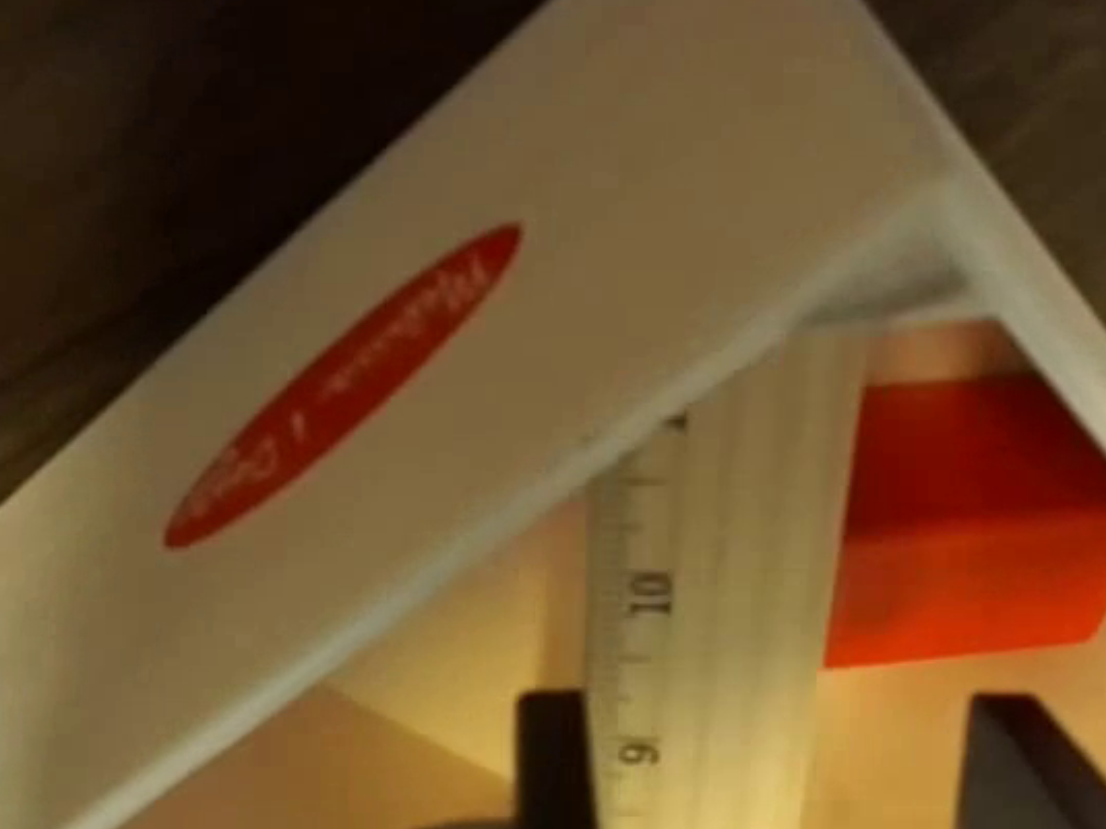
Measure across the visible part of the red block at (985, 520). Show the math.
True size ≈ 4.3 cm
Edge pixels: (975, 372), (995, 655)
Size in pixels = √((995 - 975)² + (655 - 372)²) = 284 px
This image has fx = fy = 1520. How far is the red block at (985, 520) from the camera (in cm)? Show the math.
Depth = focal length · true size / size in pixels = 1520 · 4.3 / 284 = 23.0 cm
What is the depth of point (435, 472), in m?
0.143
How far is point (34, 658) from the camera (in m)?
0.187
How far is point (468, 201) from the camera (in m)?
0.161
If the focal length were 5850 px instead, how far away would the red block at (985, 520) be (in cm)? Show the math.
Depth = focal length · true size / size in pixels = 5850 · 4.3 / 284 = 88.6 cm
